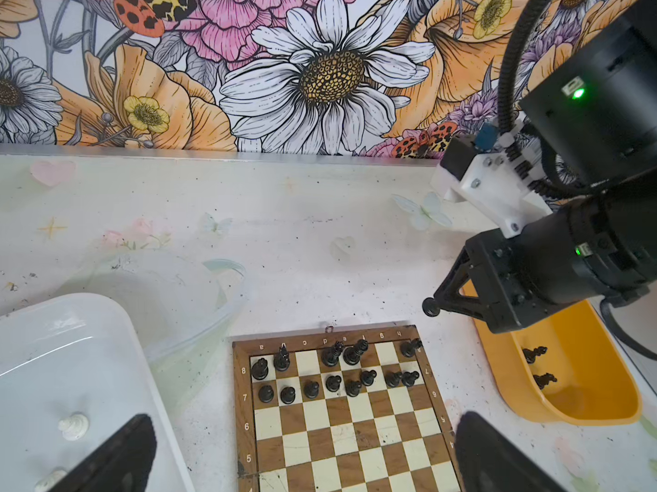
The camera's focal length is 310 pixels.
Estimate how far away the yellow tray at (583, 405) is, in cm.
40.5
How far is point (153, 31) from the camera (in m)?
0.392
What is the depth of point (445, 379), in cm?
40.1
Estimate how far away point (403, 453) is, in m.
0.327
